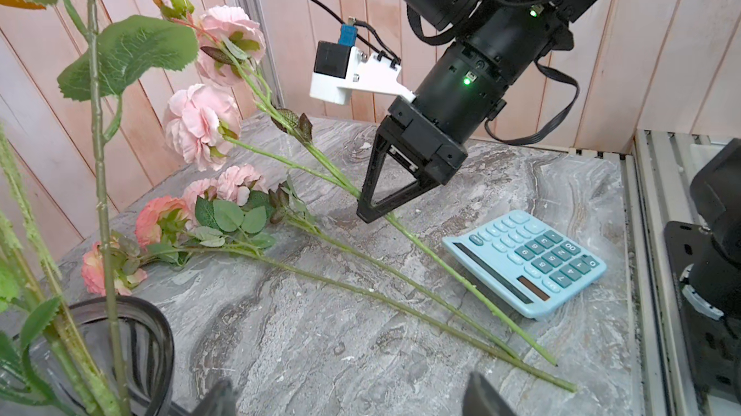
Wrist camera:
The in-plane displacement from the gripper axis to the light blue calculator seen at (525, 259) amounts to 7.5 inches to the right and 6.4 inches down.
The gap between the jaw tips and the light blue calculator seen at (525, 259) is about 14.2 inches.
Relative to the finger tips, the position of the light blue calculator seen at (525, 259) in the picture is higher.
